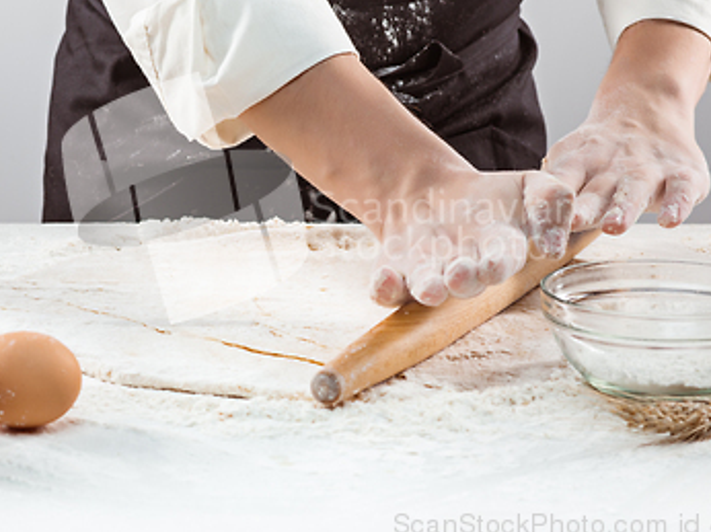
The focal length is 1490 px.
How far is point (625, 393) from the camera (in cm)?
77.5
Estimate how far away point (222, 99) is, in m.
0.92
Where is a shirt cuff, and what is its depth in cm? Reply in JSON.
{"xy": [233, 42], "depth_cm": 89.9}
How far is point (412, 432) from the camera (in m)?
0.75
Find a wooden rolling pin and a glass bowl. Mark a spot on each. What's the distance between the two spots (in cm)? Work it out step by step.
Wooden rolling pin: pixel (428, 329), depth ≈ 83.9 cm
Glass bowl: pixel (664, 325), depth ≈ 78.2 cm
Difference in the image plane ≈ 12.0 cm
Depth difference = 83.9 - 78.2 = 5.7 cm
Total distance = √(difference in the image plane² + depth difference²) = √(12.0² + 5.7²) = 13.3 cm
